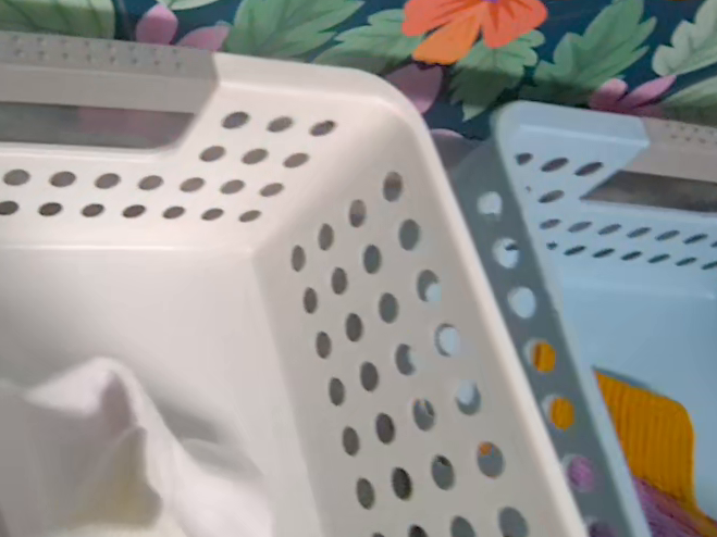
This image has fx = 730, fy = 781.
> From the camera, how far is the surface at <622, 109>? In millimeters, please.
The camera is 442 mm from the surface at <622, 109>.
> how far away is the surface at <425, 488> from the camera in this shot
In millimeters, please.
Close to 225 mm.
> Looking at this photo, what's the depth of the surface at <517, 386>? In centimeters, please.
The surface at <517, 386> sits about 20.8 cm away.
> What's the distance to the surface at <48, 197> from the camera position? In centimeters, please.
The camera is 21.0 cm from the surface at <48, 197>.
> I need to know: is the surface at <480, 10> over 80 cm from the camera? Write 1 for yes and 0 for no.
0
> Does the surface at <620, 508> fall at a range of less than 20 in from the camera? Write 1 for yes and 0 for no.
1
